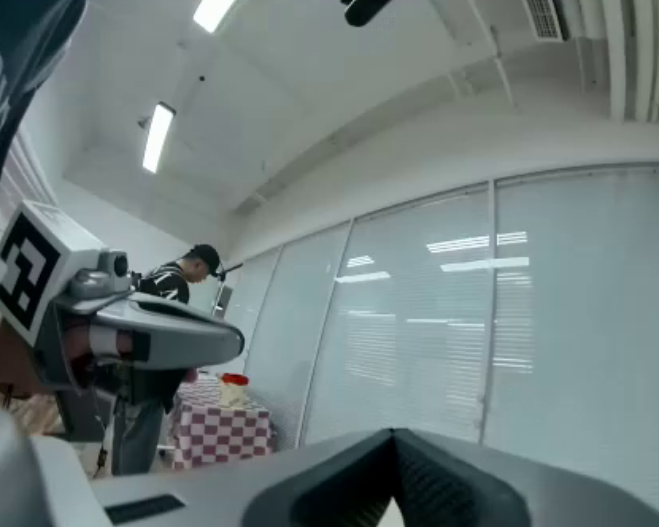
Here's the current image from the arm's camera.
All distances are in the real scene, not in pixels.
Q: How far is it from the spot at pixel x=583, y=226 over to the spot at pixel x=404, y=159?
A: Around 1.41 m.
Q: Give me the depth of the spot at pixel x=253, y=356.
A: Around 2.12 m.
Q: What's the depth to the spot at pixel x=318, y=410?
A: Around 1.30 m.
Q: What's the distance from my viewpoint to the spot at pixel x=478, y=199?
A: Around 1.19 m.
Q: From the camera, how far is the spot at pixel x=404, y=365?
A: Around 1.04 m.
